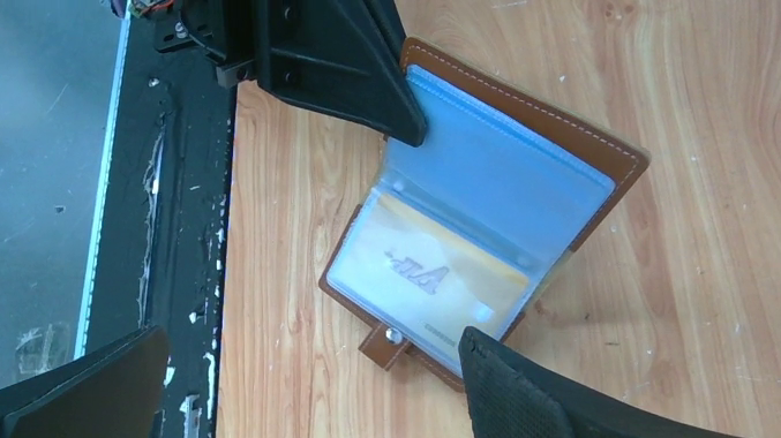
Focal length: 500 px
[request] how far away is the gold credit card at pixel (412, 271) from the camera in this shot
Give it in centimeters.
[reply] Close to 24.9cm.
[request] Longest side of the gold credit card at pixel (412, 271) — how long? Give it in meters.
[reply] Somewhere around 0.090m.
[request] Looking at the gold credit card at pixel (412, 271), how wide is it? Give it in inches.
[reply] 2.2in, roughly.
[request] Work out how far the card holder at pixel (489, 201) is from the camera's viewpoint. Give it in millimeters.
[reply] It's 215mm away.
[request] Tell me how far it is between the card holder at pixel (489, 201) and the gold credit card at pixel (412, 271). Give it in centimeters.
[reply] That's roughly 5.3cm.
